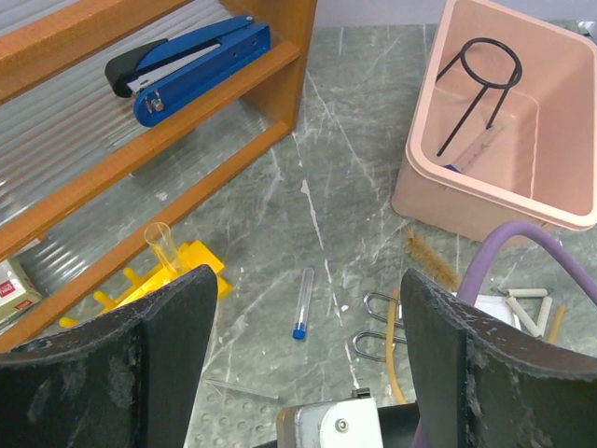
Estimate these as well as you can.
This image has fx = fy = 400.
Looking at the spot at pixel 280,151 and the spot at pixel 391,340, the one further back is the spot at pixel 280,151.
Looking at the spot at pixel 27,223 and the spot at pixel 305,97, the one further back is the spot at pixel 305,97.
In this image, the depth of the spot at pixel 133,191 is roughly 50.4cm.
The distance between the lens and the spot at pixel 266,349 is 44.8cm.
